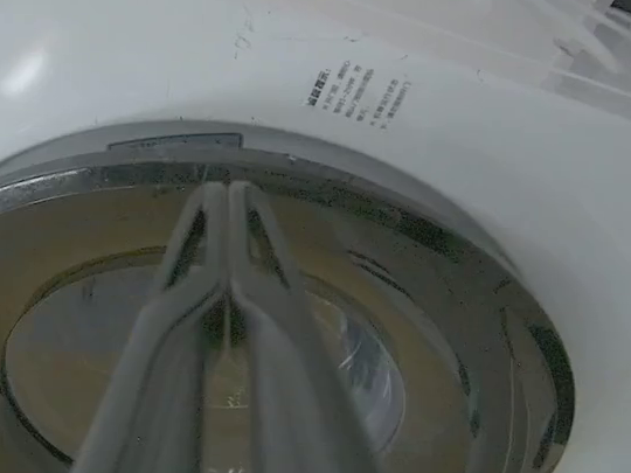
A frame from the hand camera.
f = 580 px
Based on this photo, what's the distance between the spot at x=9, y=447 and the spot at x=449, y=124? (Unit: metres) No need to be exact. 0.43 metres
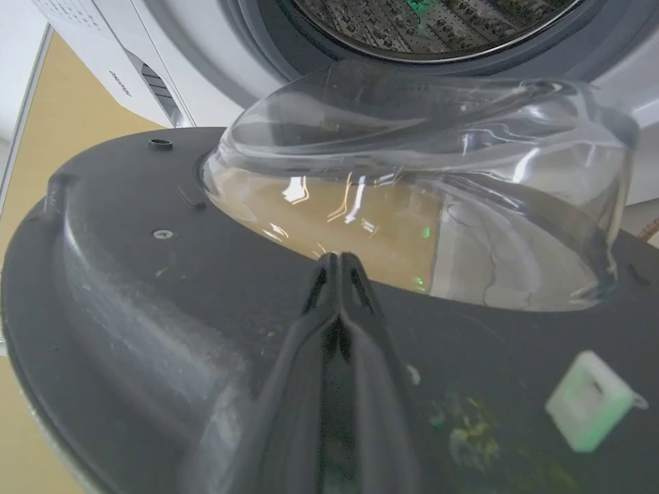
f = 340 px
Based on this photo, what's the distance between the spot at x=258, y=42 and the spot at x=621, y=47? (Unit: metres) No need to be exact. 0.32 metres
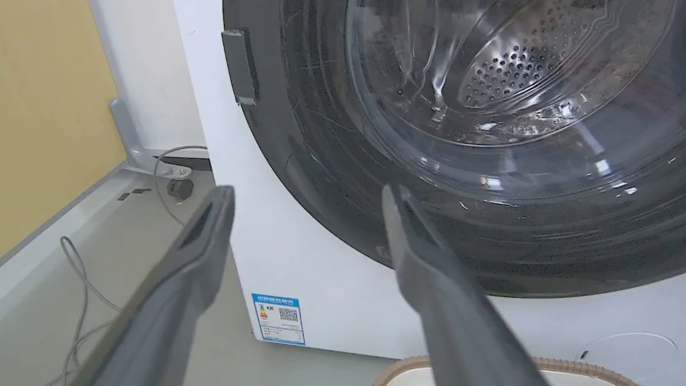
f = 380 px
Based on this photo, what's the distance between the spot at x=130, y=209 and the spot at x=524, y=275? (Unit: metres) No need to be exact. 0.94 metres
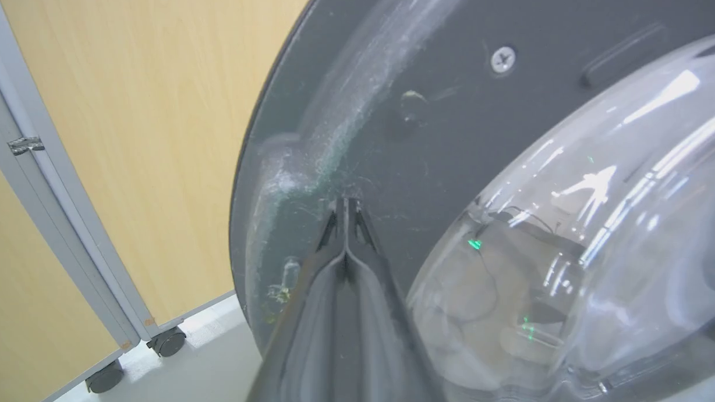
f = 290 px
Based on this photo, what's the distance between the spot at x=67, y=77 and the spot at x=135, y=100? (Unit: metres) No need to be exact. 0.07 metres
